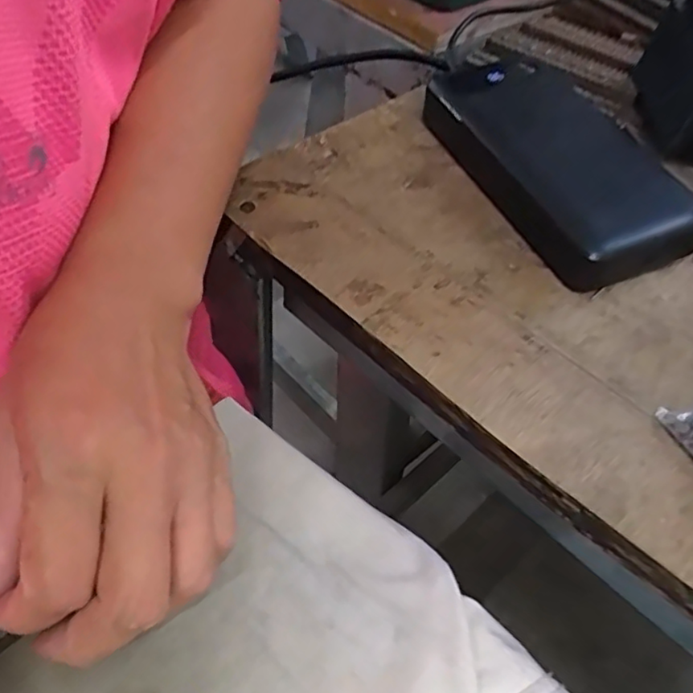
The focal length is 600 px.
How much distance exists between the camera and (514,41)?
419mm

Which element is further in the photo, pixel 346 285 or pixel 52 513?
pixel 346 285

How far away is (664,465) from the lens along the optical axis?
227 millimetres

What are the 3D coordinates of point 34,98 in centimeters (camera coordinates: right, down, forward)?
(-9.3, -7.3, 18.2)

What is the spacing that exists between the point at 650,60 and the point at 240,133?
30.7 centimetres

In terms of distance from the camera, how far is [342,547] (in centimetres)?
22.6

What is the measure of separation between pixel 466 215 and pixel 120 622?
0.25m

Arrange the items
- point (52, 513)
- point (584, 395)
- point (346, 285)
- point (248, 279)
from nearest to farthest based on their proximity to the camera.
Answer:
1. point (52, 513)
2. point (584, 395)
3. point (346, 285)
4. point (248, 279)

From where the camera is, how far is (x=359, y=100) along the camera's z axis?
62.0cm

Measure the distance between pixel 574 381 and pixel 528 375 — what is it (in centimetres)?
2.0

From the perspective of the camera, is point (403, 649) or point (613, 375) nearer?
point (403, 649)

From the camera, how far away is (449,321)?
0.26 meters

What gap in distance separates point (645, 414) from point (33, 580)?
22.5 centimetres

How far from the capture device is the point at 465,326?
263mm

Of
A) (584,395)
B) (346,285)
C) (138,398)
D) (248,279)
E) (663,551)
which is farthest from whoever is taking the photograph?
(248,279)

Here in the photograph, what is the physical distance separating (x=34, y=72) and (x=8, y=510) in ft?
0.43

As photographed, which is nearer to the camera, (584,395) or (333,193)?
(584,395)

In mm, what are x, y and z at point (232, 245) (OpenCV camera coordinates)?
(-57, -50, 306)

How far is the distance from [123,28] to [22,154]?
0.267 ft

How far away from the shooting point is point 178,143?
0.839ft

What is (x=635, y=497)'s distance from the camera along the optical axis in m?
0.22

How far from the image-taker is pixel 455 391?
237mm

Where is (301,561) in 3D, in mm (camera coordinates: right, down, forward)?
(-17, 81, 218)
